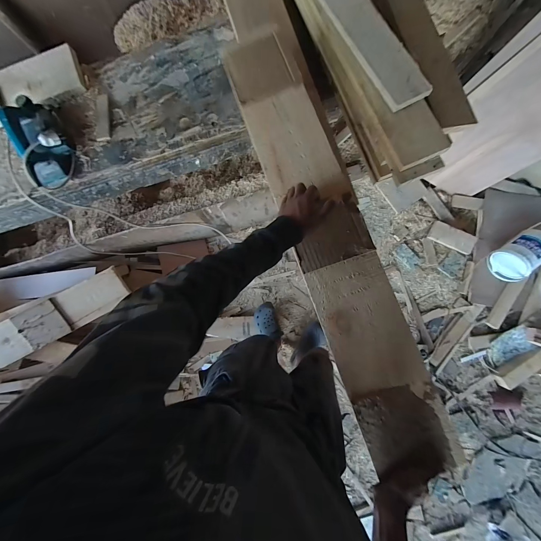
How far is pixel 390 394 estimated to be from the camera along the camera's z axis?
498 mm

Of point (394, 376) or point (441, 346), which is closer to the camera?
point (394, 376)

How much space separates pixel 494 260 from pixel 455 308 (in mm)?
331

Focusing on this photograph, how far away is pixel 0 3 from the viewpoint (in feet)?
3.10

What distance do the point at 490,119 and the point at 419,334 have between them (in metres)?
1.10

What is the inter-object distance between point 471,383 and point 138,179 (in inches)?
76.88

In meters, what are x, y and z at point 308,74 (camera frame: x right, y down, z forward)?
(0.109, -0.572, 0.724)

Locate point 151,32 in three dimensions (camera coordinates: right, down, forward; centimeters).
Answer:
(-57.2, -114.0, 119.0)

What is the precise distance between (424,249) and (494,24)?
1.01 metres

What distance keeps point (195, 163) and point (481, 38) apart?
1402 mm

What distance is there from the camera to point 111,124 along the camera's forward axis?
83.5 cm

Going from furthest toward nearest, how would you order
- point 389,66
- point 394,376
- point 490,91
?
point 490,91 > point 389,66 > point 394,376

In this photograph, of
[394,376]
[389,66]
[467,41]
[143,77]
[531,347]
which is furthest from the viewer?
[531,347]

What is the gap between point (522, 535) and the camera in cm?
133.5

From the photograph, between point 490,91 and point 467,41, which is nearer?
point 490,91

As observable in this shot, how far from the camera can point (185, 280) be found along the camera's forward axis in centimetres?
36.1

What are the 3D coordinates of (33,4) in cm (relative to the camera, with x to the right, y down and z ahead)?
(-95.2, -106.9, 99.9)

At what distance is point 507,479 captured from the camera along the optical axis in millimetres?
1376

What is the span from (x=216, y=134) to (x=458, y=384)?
1.76m

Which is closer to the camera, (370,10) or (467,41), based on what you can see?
(370,10)

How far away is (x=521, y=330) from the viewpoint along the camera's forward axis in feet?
4.49

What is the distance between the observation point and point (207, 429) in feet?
0.76

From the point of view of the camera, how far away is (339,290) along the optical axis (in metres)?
0.54
